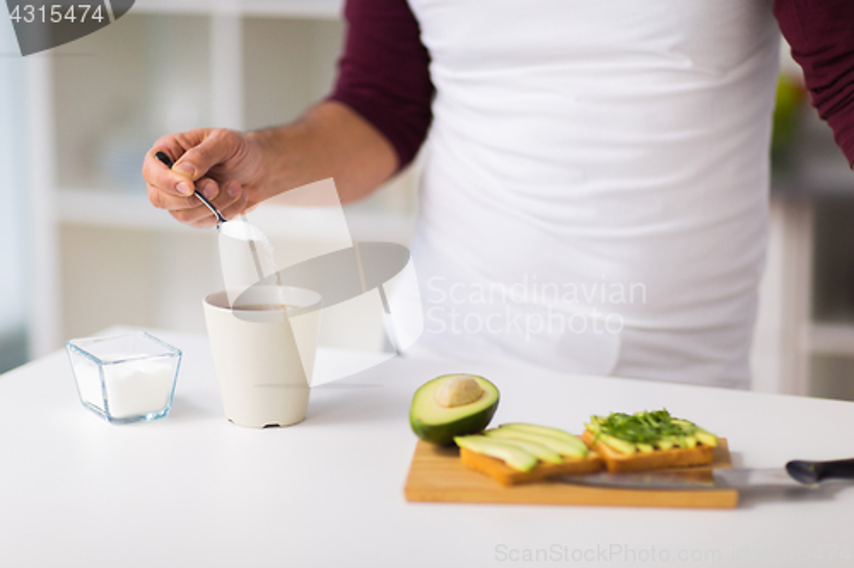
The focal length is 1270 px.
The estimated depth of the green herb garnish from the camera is ninety-two centimetres.
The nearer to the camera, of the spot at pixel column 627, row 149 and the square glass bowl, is the square glass bowl.
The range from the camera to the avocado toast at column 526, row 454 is eighty-nine centimetres.
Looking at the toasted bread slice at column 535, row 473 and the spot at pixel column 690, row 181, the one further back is the spot at pixel column 690, row 181.
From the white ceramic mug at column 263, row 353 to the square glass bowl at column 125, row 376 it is twelve centimetres.
